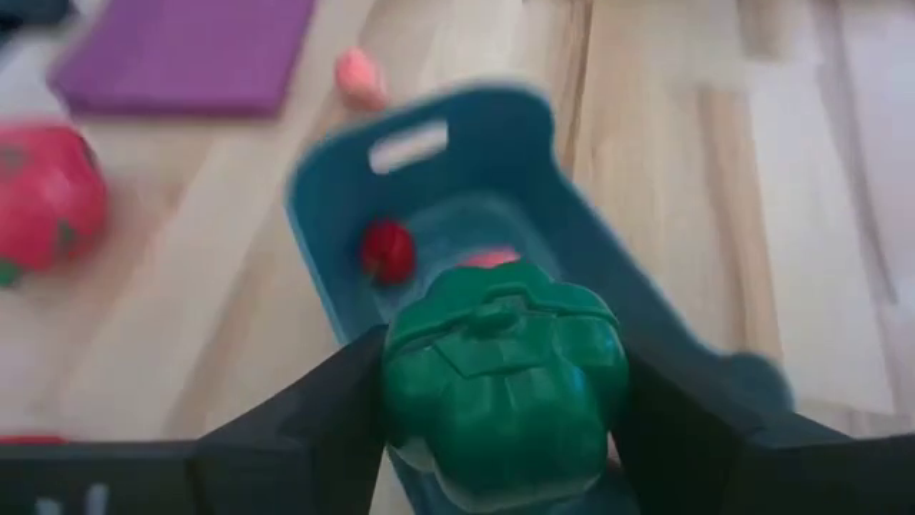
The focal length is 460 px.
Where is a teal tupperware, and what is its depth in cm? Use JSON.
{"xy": [472, 200], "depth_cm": 22.0}
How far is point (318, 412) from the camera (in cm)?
6.5
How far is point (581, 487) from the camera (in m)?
0.076
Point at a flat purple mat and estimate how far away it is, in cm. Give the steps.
Location: (188, 53)
Opposite edges: (63, 59), (296, 59)
Size in the image = 296 - 63 = 233 px
Real size: about 12.3 cm
Depth = focal length * real size / size in the image = 460 * 12.3 / 233 = 24.3 cm
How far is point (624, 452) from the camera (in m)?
0.088
